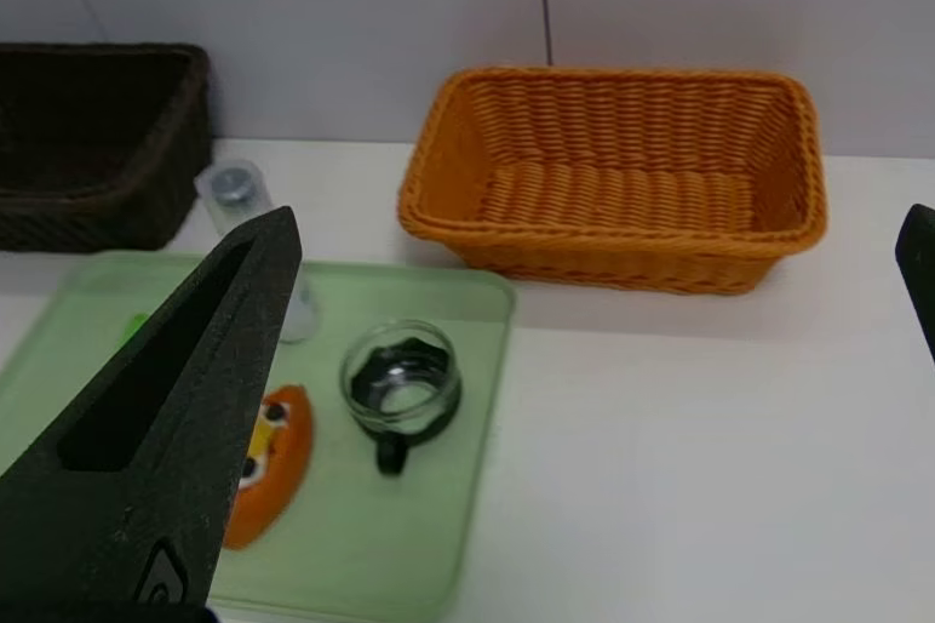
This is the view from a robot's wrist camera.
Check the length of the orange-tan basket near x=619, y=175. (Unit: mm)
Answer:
Roughly 291 mm at its longest.
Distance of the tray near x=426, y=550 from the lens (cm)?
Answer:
Depth: 47.1 cm.
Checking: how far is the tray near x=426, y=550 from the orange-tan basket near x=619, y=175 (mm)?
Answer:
Approximately 349 mm.
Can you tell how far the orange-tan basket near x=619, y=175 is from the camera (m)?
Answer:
Approximately 0.673 m.
